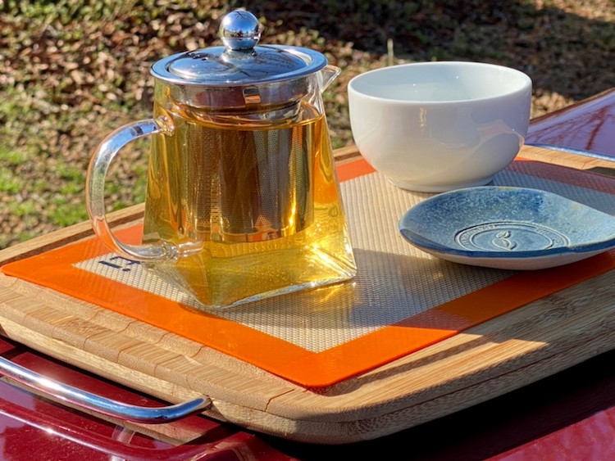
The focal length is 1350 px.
Seen from the camera, of the teapot handle at pixel (x=98, y=190) and the white ceramic bowl at pixel (x=439, y=122) the further one is the white ceramic bowl.
The camera is separated from the stainless steel lid at pixel (x=243, y=66) by sixty-two centimetres.
Measured from the camera, the lid knob at pixel (x=239, y=30) is sixty-three centimetres away.
The distance between the lens and the surface at (x=62, y=373) is sixty-six centimetres.
Relative to the camera, the glass teapot at pixel (x=236, y=173) sits at a depth of sixty-four centimetres.
The distance from the camera to the surface at (x=125, y=319) is sixty-five centimetres.
